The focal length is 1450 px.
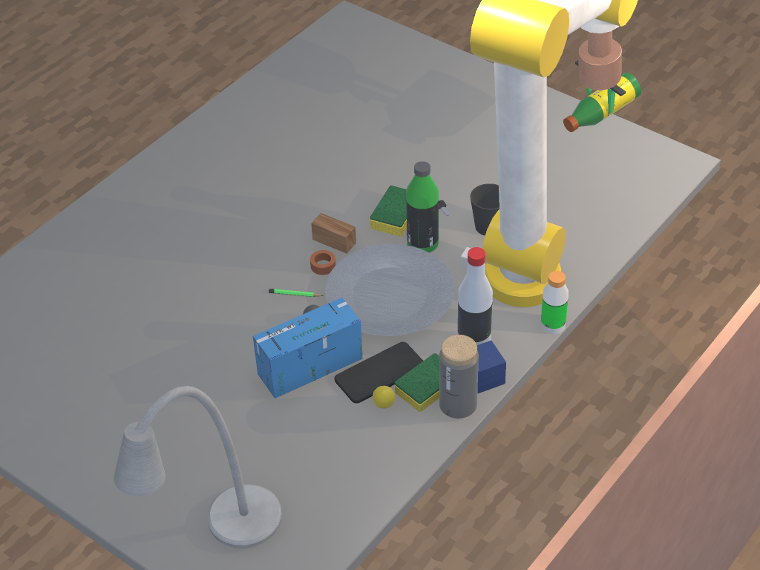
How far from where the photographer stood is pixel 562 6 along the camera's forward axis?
2.322 meters

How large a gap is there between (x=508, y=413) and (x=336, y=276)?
994 millimetres

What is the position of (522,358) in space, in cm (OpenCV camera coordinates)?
(25.5, 13.1, 259.7)

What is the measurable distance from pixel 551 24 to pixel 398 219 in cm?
71.2

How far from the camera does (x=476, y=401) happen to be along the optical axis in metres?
2.493

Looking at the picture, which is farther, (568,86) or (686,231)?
(568,86)

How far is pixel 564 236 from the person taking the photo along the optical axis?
2.668m

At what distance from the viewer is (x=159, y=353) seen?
262.8 centimetres

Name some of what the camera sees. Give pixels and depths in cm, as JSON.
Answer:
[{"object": "block", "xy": [333, 233], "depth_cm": 277.9}]

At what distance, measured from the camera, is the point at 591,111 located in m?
2.766

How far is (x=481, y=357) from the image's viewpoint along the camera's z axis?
252.4 cm

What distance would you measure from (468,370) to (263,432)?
0.375m

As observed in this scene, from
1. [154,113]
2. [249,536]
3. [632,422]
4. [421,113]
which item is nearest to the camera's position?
[249,536]

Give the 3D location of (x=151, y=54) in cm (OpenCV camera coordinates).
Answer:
(-73.7, -74.4, 467.5)

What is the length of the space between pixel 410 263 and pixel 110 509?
2.465ft

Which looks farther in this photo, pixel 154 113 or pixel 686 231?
pixel 154 113

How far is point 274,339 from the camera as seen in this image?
8.221 ft

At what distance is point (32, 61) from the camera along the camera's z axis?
466.7 centimetres
